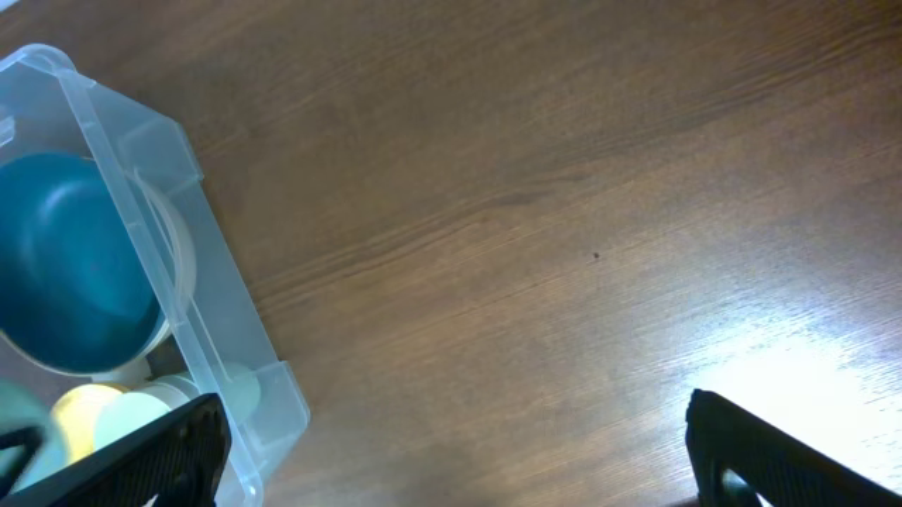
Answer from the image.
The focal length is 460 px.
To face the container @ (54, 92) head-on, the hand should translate 316 mm to the left and 37 mm up.
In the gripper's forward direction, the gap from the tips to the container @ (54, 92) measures 309 mm.
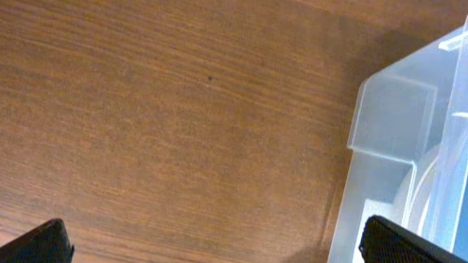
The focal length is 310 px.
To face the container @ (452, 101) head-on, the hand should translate 116 mm to the right and 17 mm up.
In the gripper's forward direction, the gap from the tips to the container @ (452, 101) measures 70 mm.
